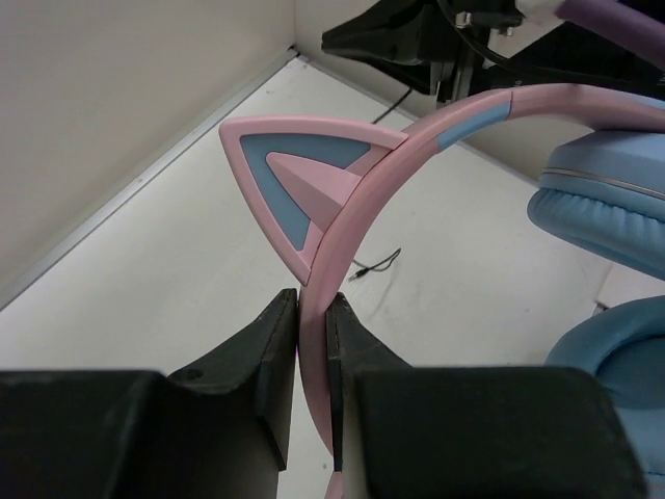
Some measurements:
[request] Depth estimate for the point at (525, 149), please. Roughly is fine.
[reply] approx. 729 millimetres
[request] How much is the distance from the point at (120, 85) to the point at (86, 111)? Roughly is fine.
[reply] approx. 60 millimetres
[request] I want to know how far the point at (540, 150) is from the camera. Roughly is fine.
[reply] approx. 715 millimetres
[request] how far away is the point at (126, 89) from the point at (540, 150)
Roughly is fine.
[reply] approx. 684 millimetres
